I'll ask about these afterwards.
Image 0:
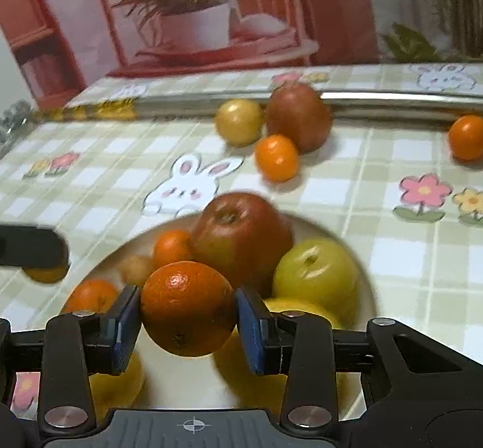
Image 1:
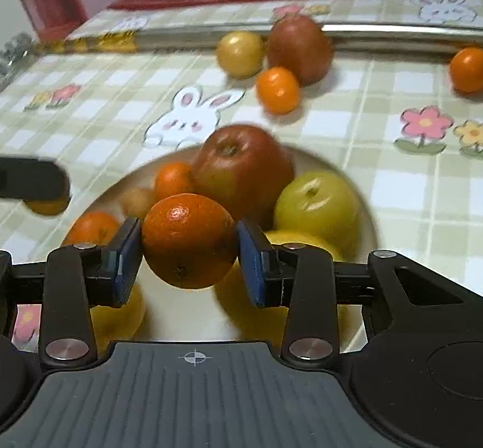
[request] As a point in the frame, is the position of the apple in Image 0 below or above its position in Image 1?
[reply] below
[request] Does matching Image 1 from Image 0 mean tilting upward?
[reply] no
